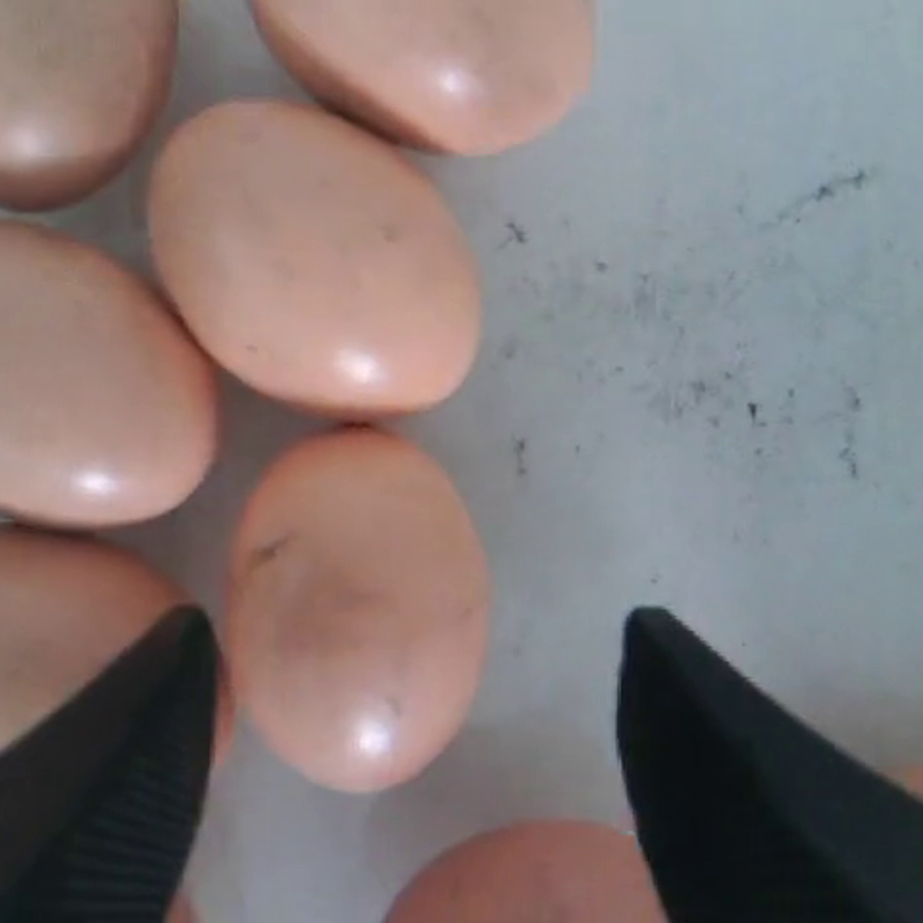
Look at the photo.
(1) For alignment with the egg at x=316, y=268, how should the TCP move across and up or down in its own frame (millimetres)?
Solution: Roughly 15 mm to the left and 45 mm up.
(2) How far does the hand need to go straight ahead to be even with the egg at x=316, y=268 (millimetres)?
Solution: Close to 33 mm.
